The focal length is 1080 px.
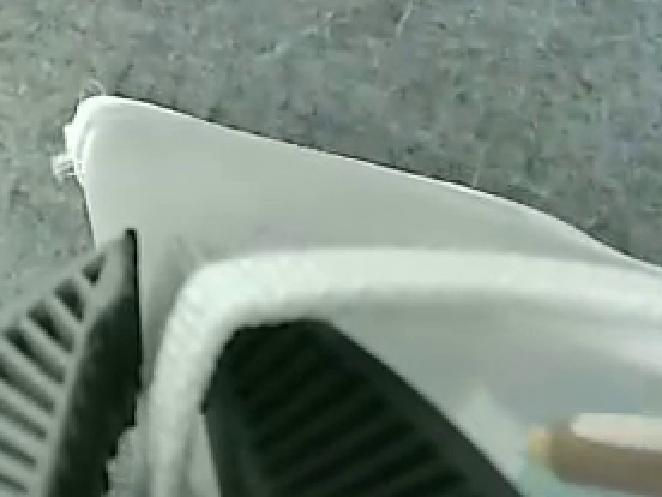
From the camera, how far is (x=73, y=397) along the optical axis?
0.346 feet

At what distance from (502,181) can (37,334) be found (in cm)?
24.5

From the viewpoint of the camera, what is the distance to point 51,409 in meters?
0.10

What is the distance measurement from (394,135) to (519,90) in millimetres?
48

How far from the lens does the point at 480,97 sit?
0.35 metres

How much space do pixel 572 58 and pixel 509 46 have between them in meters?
0.02

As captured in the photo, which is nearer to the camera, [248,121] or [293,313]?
[293,313]

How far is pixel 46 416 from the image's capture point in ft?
0.34

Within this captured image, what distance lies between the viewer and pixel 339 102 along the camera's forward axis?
0.34 meters

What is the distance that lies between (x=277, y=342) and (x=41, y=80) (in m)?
0.23

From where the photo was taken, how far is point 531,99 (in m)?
0.35

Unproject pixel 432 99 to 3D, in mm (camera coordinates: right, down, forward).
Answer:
(33, -48, 347)

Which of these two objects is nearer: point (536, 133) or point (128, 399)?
point (128, 399)

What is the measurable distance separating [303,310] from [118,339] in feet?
0.07

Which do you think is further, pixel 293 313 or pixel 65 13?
pixel 65 13

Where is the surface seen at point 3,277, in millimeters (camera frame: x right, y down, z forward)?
(-91, 8, 296)

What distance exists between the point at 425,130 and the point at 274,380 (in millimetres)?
241

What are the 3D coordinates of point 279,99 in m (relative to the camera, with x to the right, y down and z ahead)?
(-0.016, -0.047, 0.336)

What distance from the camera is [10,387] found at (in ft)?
0.35

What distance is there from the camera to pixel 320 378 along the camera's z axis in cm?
10.9

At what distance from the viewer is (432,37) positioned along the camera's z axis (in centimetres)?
35.5
